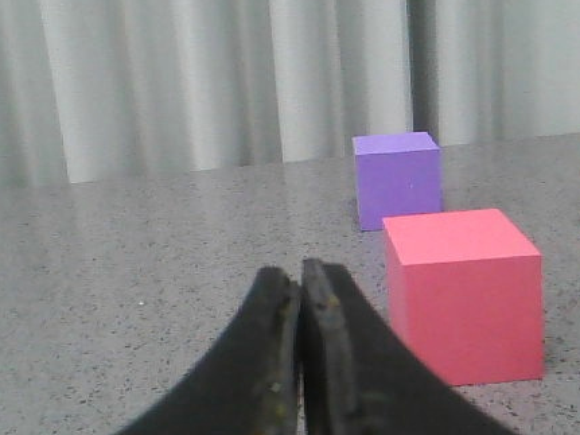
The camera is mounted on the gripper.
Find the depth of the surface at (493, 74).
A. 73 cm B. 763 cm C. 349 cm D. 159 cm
A. 73 cm

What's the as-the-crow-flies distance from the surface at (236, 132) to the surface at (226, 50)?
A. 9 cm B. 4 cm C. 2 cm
A. 9 cm

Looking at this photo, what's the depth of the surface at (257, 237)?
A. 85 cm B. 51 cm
B. 51 cm

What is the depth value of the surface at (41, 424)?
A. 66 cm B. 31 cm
B. 31 cm

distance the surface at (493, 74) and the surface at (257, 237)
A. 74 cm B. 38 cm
B. 38 cm

